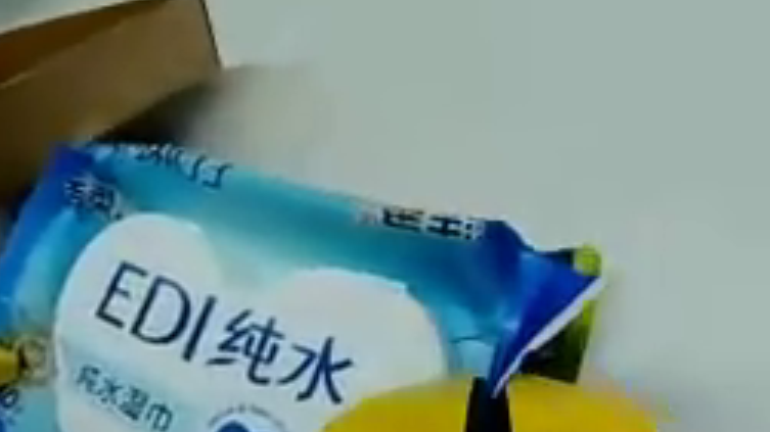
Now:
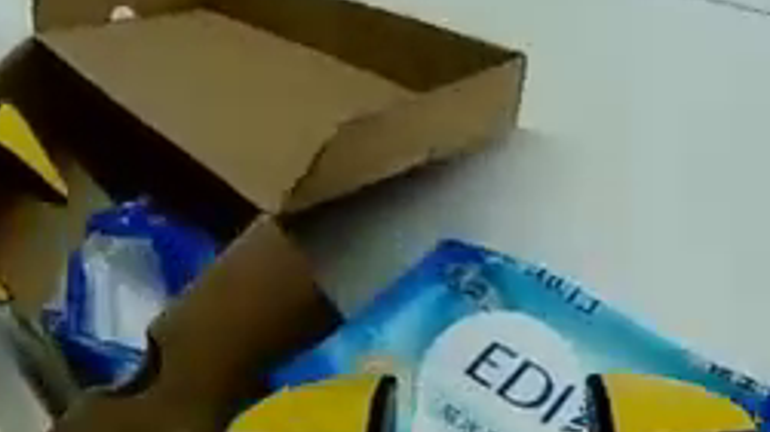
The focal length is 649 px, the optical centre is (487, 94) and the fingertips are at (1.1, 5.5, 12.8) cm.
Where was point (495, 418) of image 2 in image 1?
[136, 368]
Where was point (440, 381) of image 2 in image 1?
[74, 336]
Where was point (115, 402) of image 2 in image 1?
out of view
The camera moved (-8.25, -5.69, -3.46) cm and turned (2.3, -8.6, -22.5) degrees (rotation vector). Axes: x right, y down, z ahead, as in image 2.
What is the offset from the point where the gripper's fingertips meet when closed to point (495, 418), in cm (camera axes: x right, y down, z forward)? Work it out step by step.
Same point in image 1: (136, 368)
Lens distortion: too large to triangulate
Depth by eye ≈ 19.3 cm
Right of the camera ≈ 0.3 cm
Down from the camera ≈ 10.6 cm
Offset = (right, down, depth) − fingertips = (0.3, 10.6, 19.3) − (1.1, 5.5, 12.8) = (-0.8, 5.1, 6.5) cm
Between the fingers? no
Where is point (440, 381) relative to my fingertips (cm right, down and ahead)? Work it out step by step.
Same point in image 1: (74, 336)
Lens distortion: too large to triangulate
Depth by eye ≈ 20.7 cm
Right of the camera ≈ -1.6 cm
Down from the camera ≈ 9.9 cm
Offset = (right, down, depth) − fingertips = (-1.6, 9.9, 20.7) − (1.1, 5.5, 12.8) = (-2.7, 4.4, 7.9) cm
Between the fingers? no
